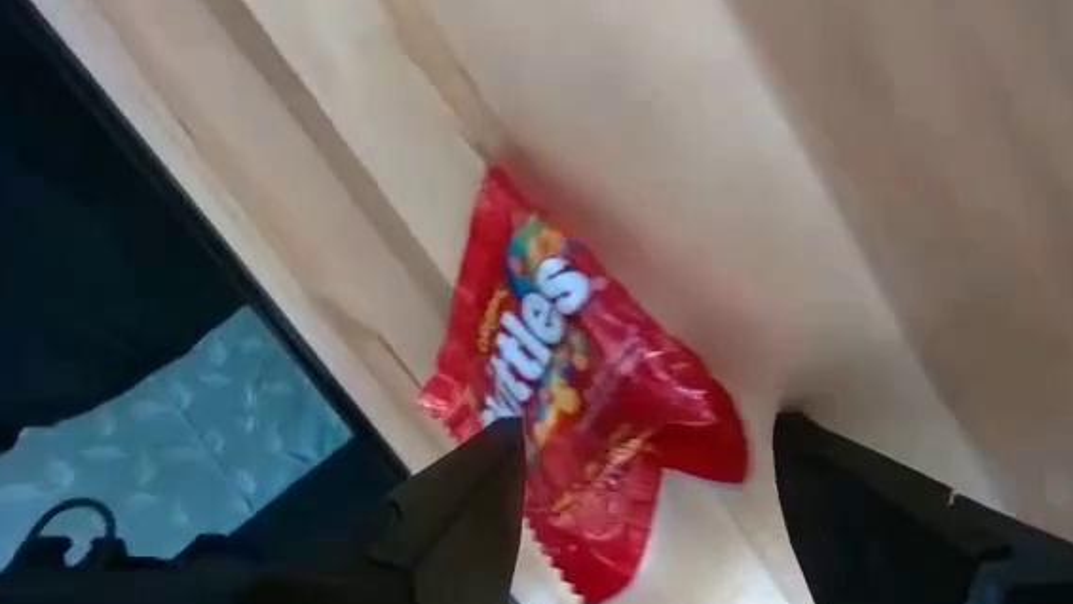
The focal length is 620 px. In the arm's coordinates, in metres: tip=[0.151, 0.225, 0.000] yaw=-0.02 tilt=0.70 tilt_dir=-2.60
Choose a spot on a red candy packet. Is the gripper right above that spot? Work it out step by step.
Red candy packet: at (582, 415)
Going straight down, the gripper lands at: (661, 440)
Offset right in the image ≈ -0.013 m
Offset up in the image ≈ 0.003 m
Image right, in the arm's axes = (cos(yaw), sin(yaw)) = (cos(-0.02), sin(-0.02)) = (1.000, -0.020)
Image up, in the arm's axes = (-sin(yaw), cos(yaw)) = (0.020, 1.000)
Move = offset right * image right + offset up * image up = -0.013 * (1.000, -0.020) + 0.003 * (0.020, 1.000) = (-0.013, 0.003) m
New position = tip + move = (0.151, 0.225) + (-0.013, 0.003) = (0.138, 0.228) m
Length of the move = sqrt((-0.013)^2 + 0.003^2) = 0.013 m
Lined up (within 0.02 m)? 0.013 < 0.02, so yes
